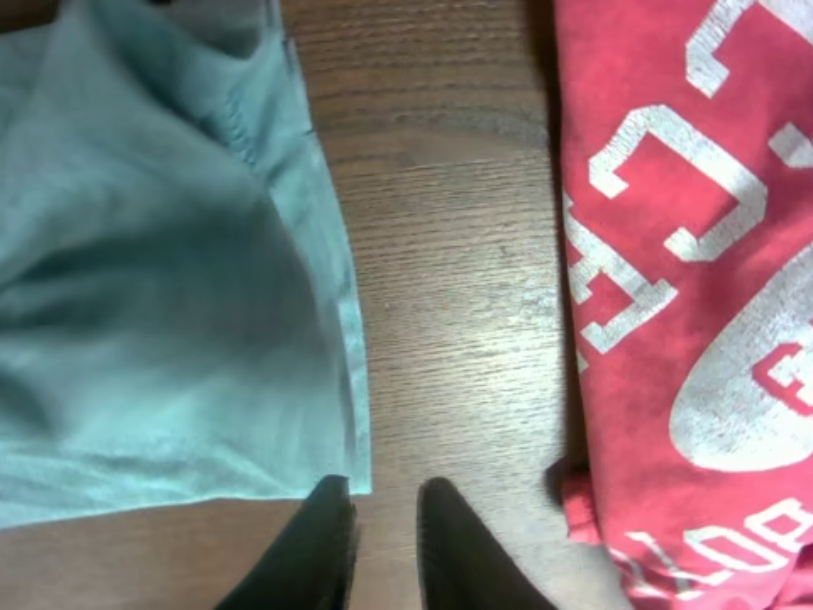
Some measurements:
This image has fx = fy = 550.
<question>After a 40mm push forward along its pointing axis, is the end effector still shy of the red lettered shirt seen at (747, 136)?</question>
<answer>yes</answer>
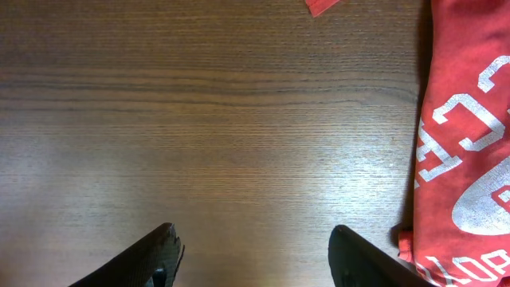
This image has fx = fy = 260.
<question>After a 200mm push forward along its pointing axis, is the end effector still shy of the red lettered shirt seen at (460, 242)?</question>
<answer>no</answer>
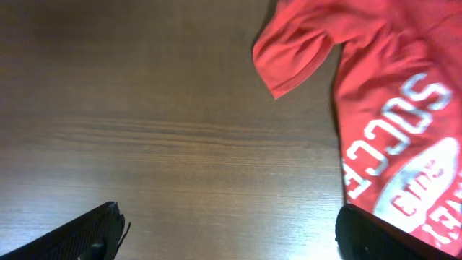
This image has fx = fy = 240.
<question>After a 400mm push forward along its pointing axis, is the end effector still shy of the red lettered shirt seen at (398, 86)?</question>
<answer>no</answer>
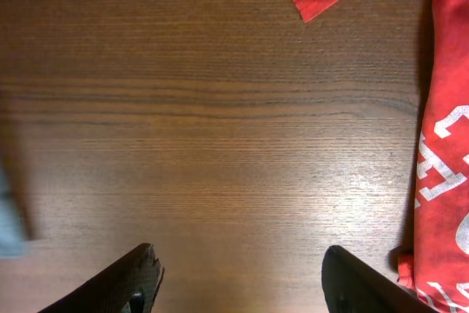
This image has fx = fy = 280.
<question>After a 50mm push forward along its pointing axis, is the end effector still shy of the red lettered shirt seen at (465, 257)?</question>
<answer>yes</answer>
